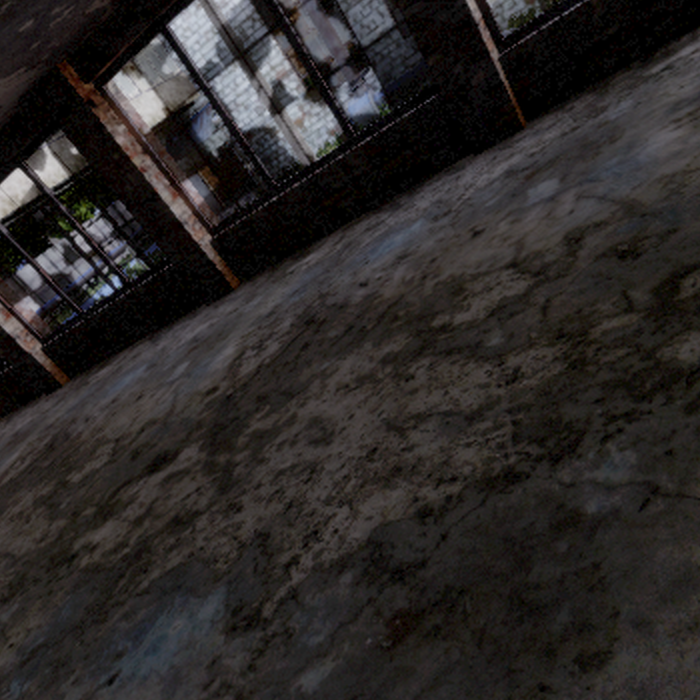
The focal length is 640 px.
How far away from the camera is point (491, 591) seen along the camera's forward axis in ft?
6.89

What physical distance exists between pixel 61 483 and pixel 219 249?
407 cm

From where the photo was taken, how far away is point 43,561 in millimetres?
5155

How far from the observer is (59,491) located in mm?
6562

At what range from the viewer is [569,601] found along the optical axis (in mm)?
1871

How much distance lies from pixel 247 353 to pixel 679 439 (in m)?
4.88

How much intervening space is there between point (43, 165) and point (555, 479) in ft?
75.9

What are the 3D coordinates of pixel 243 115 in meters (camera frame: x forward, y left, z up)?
(29.83, 4.32, 9.56)

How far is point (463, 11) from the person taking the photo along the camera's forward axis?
680 cm

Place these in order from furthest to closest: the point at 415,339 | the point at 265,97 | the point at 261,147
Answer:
the point at 261,147
the point at 265,97
the point at 415,339

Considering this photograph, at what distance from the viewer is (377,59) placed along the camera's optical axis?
87.9 ft

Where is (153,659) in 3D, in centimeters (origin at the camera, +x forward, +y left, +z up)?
(303, 97, -153)

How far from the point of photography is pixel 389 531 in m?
2.74

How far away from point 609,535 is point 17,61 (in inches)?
300

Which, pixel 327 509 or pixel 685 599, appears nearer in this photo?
pixel 685 599

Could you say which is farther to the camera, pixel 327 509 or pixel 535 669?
pixel 327 509

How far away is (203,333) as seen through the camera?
28.1ft

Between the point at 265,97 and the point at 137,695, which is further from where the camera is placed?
the point at 265,97

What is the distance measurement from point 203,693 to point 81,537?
9.51 feet

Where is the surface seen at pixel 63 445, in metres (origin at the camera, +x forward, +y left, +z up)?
(8.16, 3.50, -1.24)

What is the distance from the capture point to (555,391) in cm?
287

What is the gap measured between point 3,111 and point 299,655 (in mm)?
8517

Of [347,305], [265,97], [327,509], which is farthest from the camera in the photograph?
[265,97]
